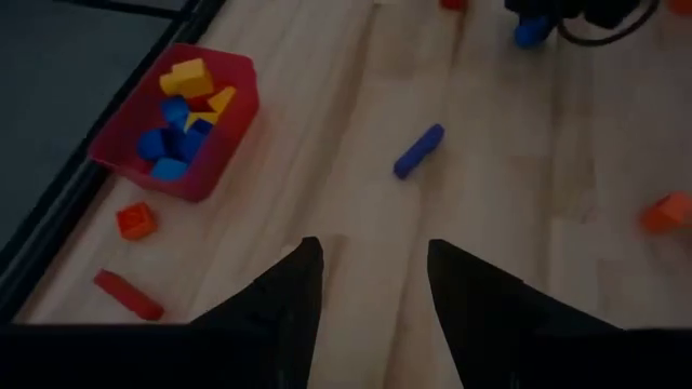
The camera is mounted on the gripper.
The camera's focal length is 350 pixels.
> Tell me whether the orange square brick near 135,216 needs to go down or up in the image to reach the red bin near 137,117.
Up
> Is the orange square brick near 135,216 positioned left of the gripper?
Yes
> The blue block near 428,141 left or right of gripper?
Right
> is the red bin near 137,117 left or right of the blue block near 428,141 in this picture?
Left
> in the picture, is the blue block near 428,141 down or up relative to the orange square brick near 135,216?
Up
